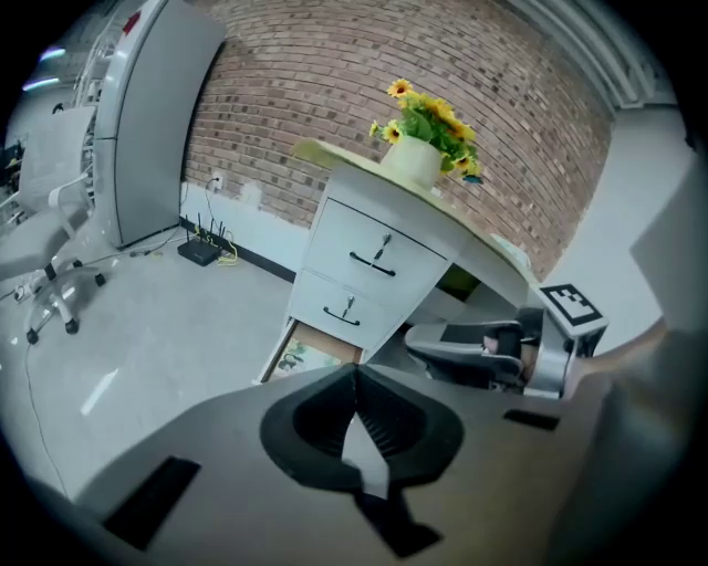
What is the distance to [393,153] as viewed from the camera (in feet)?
0.792

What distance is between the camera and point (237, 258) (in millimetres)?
987

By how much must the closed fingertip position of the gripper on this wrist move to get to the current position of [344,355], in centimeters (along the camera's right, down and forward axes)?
(-4.0, 24.0, 52.9)

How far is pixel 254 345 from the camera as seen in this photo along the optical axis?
62.6 centimetres

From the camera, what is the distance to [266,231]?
923 millimetres

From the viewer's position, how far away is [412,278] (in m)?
0.382

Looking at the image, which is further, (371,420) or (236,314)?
(236,314)

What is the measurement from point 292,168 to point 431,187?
0.793 metres

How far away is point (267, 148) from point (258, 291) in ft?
2.612

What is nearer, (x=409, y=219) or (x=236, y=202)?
(x=409, y=219)

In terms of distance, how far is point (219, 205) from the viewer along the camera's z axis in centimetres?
87.8

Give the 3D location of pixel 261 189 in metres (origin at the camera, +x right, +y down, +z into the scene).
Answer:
(-0.524, -0.538, 0.824)

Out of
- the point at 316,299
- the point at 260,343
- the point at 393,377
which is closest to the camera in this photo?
the point at 393,377

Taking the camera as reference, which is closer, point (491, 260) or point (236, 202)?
point (491, 260)

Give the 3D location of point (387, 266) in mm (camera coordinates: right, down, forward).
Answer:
(81, -36, 378)

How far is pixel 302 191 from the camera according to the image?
2.665 ft

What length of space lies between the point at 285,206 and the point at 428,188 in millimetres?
828

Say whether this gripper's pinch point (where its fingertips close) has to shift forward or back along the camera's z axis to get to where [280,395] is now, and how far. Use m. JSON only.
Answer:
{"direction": "back", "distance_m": 0.046}

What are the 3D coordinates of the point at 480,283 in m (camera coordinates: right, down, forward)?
(0.723, 0.006, 0.811)

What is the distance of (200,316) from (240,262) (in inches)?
18.90

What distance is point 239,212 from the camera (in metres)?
0.891

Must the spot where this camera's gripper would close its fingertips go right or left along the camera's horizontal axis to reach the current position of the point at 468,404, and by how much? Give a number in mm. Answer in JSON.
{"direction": "right", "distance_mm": 41}

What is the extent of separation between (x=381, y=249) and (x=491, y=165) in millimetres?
874

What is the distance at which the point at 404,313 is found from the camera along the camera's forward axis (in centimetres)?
43.7

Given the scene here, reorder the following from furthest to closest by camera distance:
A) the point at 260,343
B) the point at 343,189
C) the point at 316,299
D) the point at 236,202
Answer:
the point at 236,202 > the point at 260,343 > the point at 316,299 > the point at 343,189

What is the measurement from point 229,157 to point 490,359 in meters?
1.342

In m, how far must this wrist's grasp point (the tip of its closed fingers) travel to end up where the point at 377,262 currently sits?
0.288
